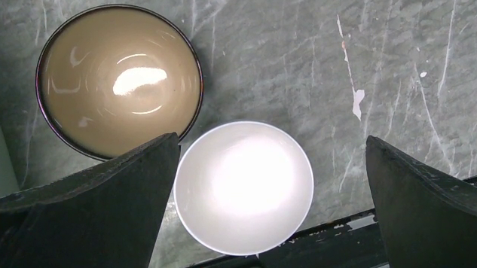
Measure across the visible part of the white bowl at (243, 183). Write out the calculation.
Real size: about 11.6 cm
Edge pixels: (236, 254), (251, 121)
Size in pixels = sqrt((251 - 236)^2 + (254 - 121)^2) = 134 px
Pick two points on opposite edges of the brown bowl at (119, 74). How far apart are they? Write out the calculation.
Real size: about 12.2 cm
Edge pixels: (38, 101), (196, 56)
Size in pixels = sqrt((196 - 38)^2 + (101 - 56)^2) = 164 px
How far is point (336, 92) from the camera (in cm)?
35.0
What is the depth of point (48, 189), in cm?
8.4
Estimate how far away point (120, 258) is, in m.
0.097
